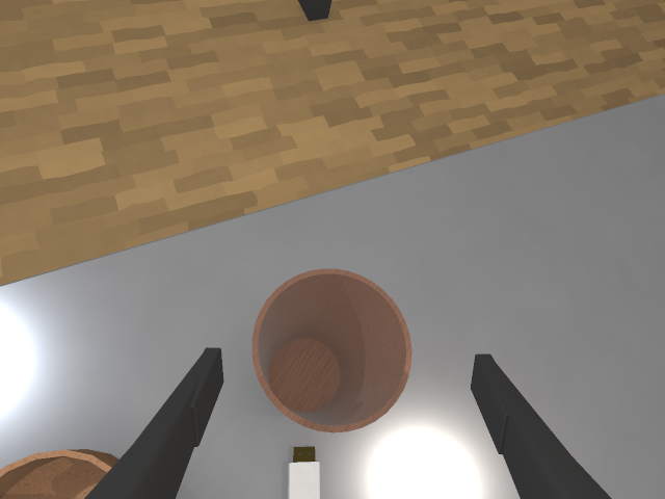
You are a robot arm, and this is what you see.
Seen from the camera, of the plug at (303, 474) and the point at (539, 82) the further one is the point at (539, 82).
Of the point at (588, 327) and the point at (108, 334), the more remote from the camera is the point at (588, 327).
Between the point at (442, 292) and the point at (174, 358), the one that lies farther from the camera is the point at (442, 292).
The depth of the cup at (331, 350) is 12.9 inches.
